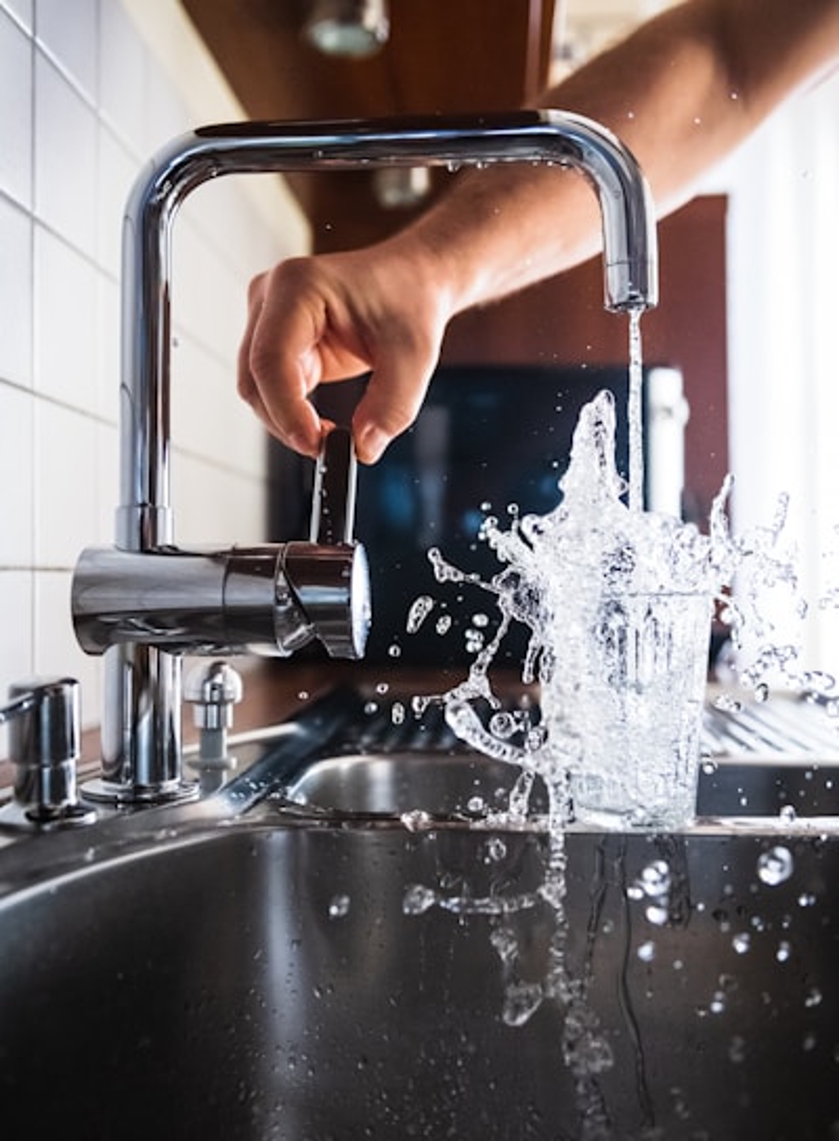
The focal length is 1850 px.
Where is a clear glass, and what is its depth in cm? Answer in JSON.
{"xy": [630, 707], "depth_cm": 89.0}
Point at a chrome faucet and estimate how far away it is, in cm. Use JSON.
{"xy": [288, 577], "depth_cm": 80.6}
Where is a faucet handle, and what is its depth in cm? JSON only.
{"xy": [332, 556], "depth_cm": 81.1}
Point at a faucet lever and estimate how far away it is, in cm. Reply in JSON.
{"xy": [334, 489], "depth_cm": 87.4}
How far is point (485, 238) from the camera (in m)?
1.08
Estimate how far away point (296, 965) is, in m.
0.82
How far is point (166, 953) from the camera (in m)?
0.78
